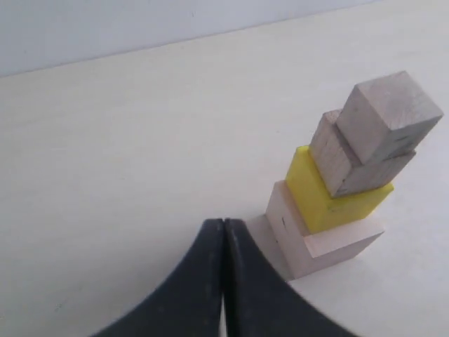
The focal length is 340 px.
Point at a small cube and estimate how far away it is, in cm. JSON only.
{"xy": [387, 116], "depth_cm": 20.9}
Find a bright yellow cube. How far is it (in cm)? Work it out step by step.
Position in the image: (323, 213)
Opposite edges: (285, 179), (367, 215)
Span in the image = √((367 − 285)² + (215 − 179)²) = 90 px
Real span ≈ 8.2 cm
Depth = focal length × real span / span in the image = 340 × 8.2 / 90 = 31.0 cm
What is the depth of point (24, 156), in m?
0.45
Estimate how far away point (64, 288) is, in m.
0.36
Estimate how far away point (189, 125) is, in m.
0.49
